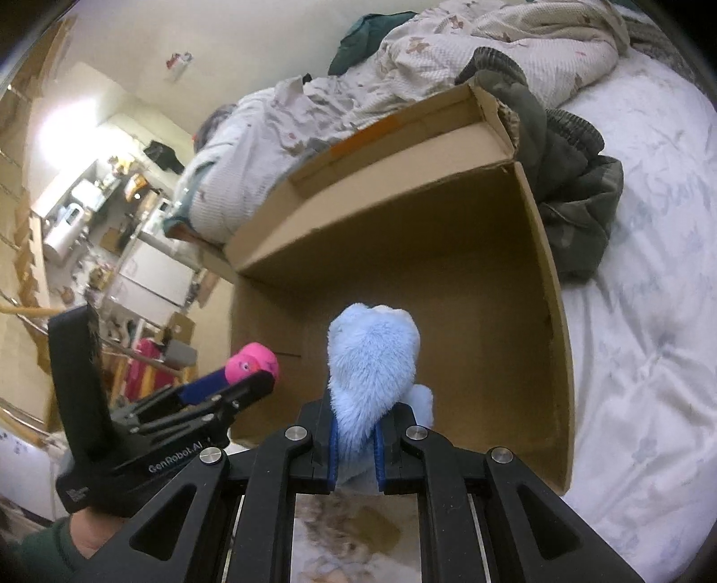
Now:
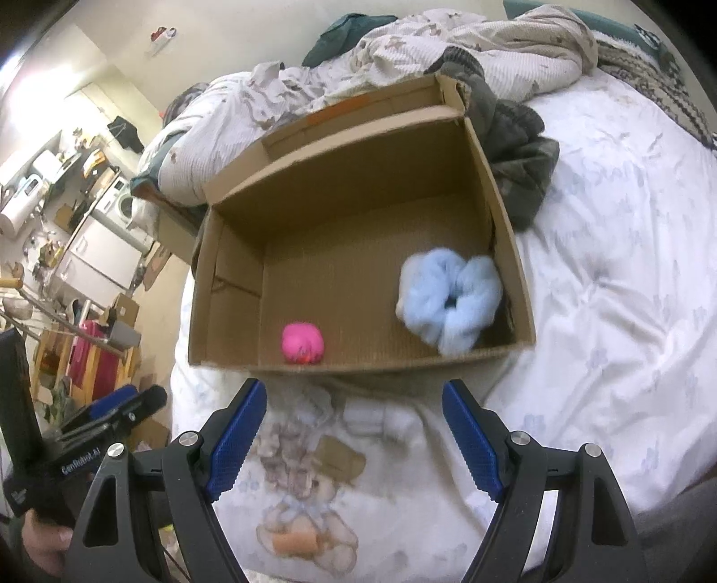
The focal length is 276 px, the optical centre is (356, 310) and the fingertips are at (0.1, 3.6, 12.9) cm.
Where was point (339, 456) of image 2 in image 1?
[375, 528]
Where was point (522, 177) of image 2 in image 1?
[585, 222]
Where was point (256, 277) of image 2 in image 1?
[295, 337]
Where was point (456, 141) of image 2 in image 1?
[506, 189]
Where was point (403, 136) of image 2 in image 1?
[444, 188]
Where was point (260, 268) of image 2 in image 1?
[299, 327]
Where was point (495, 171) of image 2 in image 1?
[554, 217]
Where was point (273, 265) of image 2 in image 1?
[314, 324]
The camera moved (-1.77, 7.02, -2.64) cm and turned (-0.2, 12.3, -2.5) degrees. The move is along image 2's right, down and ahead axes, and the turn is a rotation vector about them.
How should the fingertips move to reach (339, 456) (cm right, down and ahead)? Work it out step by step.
Same point in image 1: (375, 528)
Lens distortion: too large to triangulate
Depth by eye ≈ 22.7 cm
Right of the camera ≈ -1.6 cm
Down from the camera ≈ 13.3 cm
Offset = (right, down, depth) - fingertips = (-1.6, 13.3, 22.7) - (0.1, 3.6, 12.9) = (-1.7, 9.7, 9.8) cm
Between the fingers? no
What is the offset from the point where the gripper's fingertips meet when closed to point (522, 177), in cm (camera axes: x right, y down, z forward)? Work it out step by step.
Same point in image 1: (585, 222)
Lens distortion: too large to triangulate
Depth by eye ≈ 21.8 cm
Right of the camera ≈ 16.8 cm
Down from the camera ≈ -13.5 cm
Offset = (right, down, depth) - fingertips = (16.8, -13.5, 21.8) - (0.1, 3.6, 12.9) = (16.7, -17.1, 8.9) cm
Between the fingers? no
